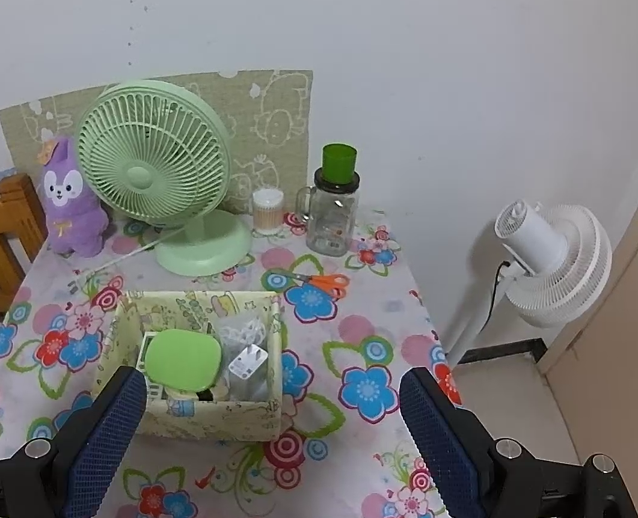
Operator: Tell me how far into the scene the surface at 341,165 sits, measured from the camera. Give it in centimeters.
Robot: The surface at 341,165 sits about 54.1 cm away.
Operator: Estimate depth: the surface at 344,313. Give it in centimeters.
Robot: About 55.1 cm.
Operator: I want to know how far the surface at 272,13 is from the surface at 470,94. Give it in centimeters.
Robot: The distance is about 39.7 cm.
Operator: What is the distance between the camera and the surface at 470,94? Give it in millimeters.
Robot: Somewhere near 631 mm.
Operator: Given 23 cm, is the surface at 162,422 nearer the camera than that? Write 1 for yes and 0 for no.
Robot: 0
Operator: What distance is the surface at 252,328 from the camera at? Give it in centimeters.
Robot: Approximately 42.4 cm.
